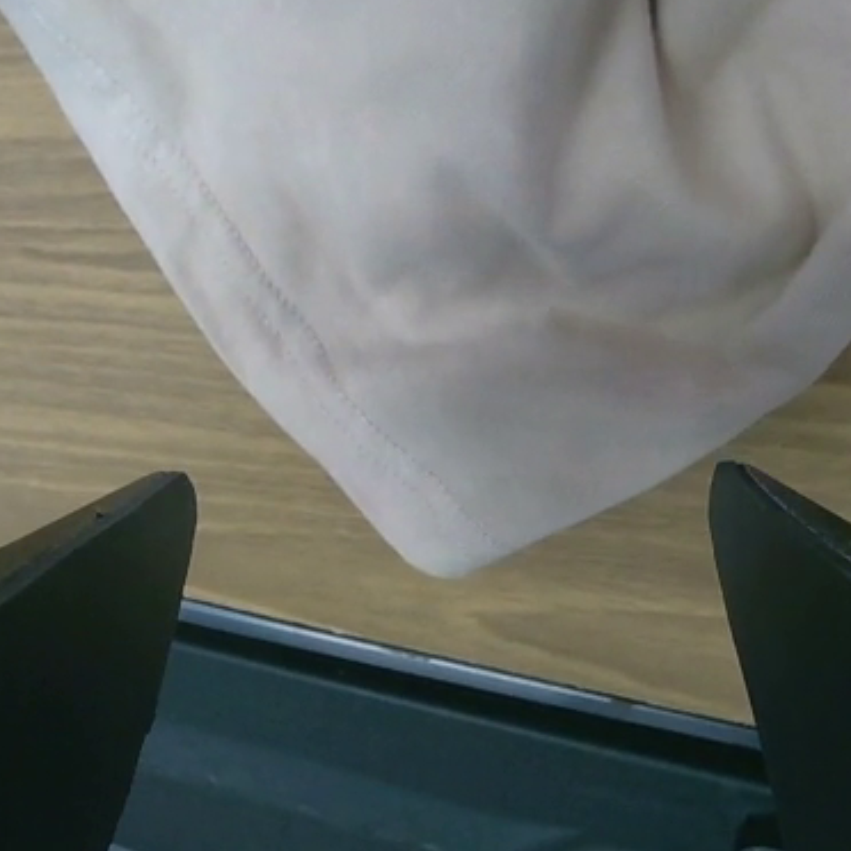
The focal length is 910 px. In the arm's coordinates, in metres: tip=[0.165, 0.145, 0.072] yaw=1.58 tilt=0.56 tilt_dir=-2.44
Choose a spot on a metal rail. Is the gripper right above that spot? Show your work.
Metal rail: at (499, 733)
Where the gripper would land: (545, 366)
Error right in the image ≈ -0.012 m
Error up in the image ≈ -0.116 m
Image right, in the arm's axes = (cos(yaw), sin(yaw)) = (cos(1.58), sin(1.58)) = (-0.009, 1.000)
Image up, in the arm's axes = (-sin(yaw), cos(yaw)) = (-1.000, -0.009)
Move = error right * image right + error up * image up = -0.012 * (-0.009, 1.000) + (-0.116) * (-1.000, -0.009) = (0.116, -0.011) m
Target = tip + move = (0.165, 0.145) + (0.116, -0.011) = (0.281, 0.134) m
Distance to move = sqrt(0.116^2 + (-0.011)^2) = 0.117 m
Lined up (within 0.02 m)? 0.117 >= 0.02, so no
